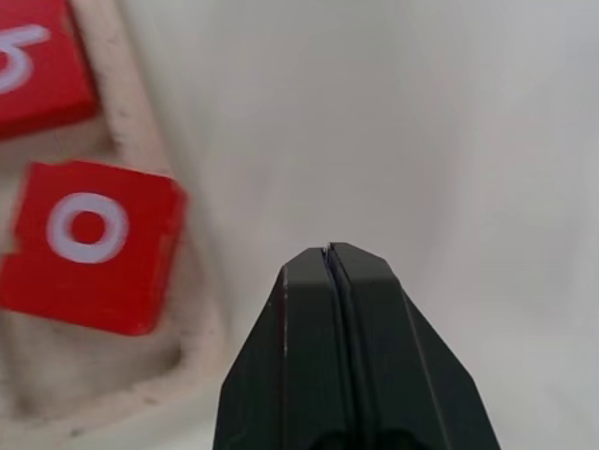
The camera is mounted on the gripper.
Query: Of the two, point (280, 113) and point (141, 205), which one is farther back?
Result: point (280, 113)
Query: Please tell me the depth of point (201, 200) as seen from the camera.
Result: around 12.3 centimeters
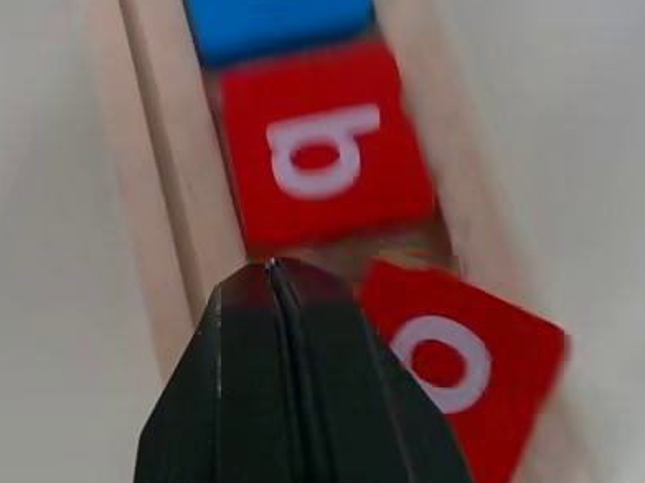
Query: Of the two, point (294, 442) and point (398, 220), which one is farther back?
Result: point (398, 220)
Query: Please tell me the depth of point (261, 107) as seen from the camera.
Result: around 10.4 centimeters
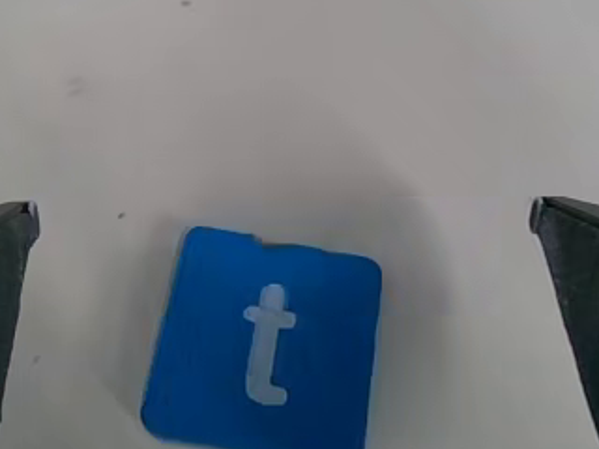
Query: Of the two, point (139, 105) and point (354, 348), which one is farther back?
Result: point (139, 105)
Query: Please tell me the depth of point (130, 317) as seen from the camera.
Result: around 12.4 centimeters
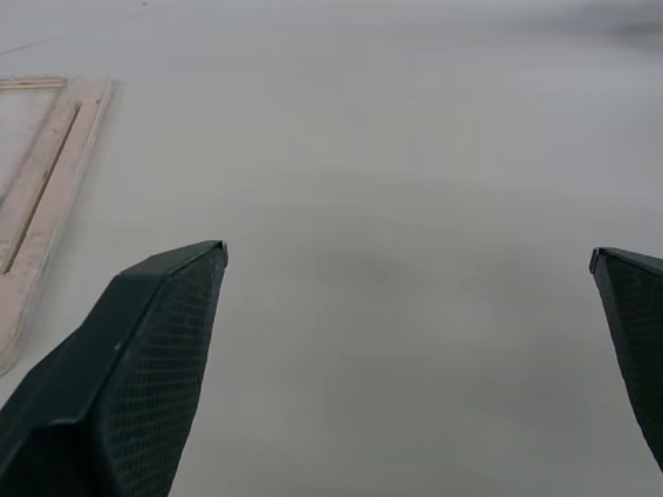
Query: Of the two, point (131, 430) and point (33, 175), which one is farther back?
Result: point (33, 175)
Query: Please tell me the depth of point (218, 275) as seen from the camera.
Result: around 9.9 centimeters
